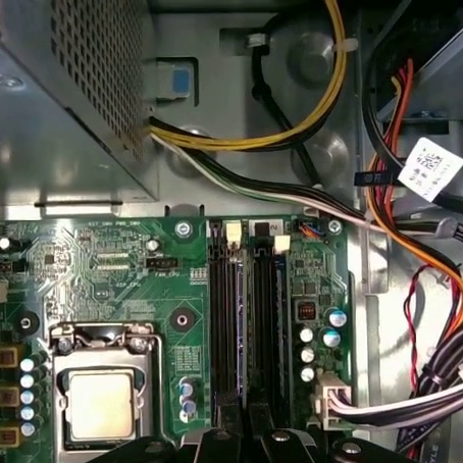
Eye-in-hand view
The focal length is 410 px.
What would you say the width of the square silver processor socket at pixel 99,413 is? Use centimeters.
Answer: 3.1cm, roughly.
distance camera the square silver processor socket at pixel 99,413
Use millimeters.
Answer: The depth is 185mm.
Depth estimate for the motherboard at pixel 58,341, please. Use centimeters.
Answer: Maybe 18.9cm.
